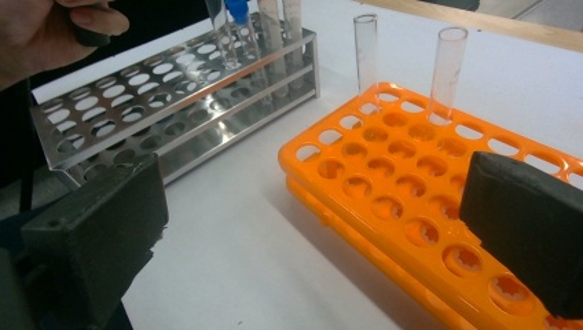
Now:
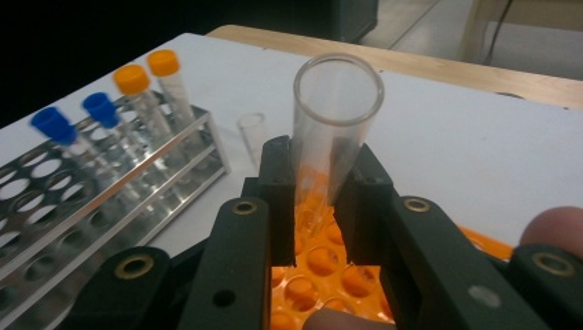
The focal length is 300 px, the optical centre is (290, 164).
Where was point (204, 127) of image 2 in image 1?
[306, 49]
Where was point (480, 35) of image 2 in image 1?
out of view
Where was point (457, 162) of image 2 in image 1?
[544, 115]
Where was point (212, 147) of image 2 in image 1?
[310, 68]
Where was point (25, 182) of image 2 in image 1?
[171, 66]
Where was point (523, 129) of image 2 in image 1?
out of view
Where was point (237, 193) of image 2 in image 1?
[323, 112]
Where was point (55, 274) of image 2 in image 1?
[186, 133]
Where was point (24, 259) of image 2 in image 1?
[172, 111]
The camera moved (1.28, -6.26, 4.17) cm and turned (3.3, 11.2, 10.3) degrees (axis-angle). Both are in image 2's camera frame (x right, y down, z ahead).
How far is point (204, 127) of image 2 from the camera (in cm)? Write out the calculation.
In image 1: (306, 49)
Lens distortion: small
Without the rotation = (306, 49) rotated by (-3.3, -11.2, -10.3) degrees = (228, 71)
Parallax in y = 71 − 127 = -56 px
Pixels from centre = 71 − 164 = -93 px
Depth = (focal length × move down − pixels from centre × move ahead) ÷ parallax = (300 × (-6.26) − (-93) × 4.17) ÷ (-56) = (-1878 − (-387.81)) ÷ (-56) = -1490.19 ÷ (-56) = 26.6 cm
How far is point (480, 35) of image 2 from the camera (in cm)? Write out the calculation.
In image 1: out of view, so can't triangulate
Estimated depth ≈ 131.9 cm
